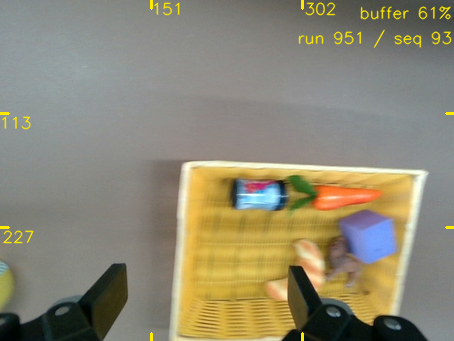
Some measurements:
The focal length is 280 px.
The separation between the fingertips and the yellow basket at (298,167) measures 25.9 cm.
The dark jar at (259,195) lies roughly 24.4 cm from the fingertips.
